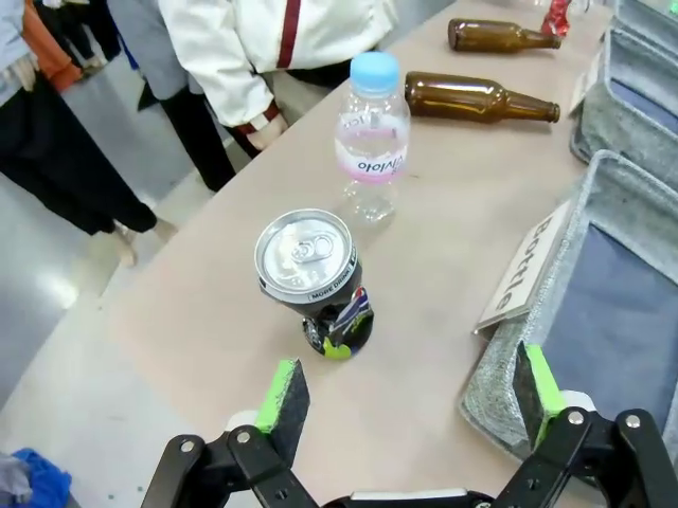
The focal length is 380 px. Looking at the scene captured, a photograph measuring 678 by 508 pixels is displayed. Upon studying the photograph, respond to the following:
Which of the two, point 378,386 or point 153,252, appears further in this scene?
point 153,252

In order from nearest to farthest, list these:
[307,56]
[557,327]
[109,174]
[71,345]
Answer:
[557,327] → [307,56] → [109,174] → [71,345]

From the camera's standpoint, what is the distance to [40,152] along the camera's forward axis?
79.7cm

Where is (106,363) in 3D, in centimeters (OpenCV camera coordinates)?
(-88.3, 39.3, 123.3)

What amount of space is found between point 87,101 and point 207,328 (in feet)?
9.290

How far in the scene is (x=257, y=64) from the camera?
23.25 inches

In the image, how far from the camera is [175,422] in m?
1.105

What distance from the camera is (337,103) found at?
0.465m

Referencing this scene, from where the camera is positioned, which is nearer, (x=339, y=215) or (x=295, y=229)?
(x=295, y=229)

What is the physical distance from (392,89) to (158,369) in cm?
29.8

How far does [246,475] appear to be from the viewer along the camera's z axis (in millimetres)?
86

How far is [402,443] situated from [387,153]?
0.216m

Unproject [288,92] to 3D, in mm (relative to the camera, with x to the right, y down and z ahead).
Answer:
(-97, -318, 680)

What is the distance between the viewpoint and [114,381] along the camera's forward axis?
46.95 inches

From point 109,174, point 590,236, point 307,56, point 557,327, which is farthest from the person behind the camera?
point 109,174

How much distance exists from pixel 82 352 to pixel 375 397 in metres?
1.460

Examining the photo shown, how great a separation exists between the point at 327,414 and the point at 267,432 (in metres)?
0.192

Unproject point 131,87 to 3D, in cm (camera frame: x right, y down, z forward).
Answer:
(-143.4, -119.3, 219.5)

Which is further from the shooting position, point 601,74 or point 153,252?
point 153,252

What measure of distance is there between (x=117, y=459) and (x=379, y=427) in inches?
49.38

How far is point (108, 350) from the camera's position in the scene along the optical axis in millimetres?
1255

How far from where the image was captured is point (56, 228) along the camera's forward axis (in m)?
1.594

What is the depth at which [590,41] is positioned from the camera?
0.545m
